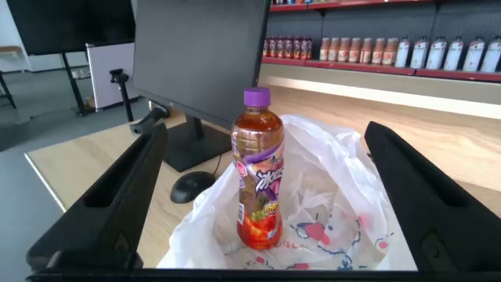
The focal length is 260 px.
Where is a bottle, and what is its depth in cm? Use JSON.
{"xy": [258, 128], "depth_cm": 27.6}
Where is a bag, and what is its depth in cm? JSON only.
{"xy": [341, 235], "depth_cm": 36.2}
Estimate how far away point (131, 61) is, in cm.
107.2
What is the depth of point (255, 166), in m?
0.288
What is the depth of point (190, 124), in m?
0.644
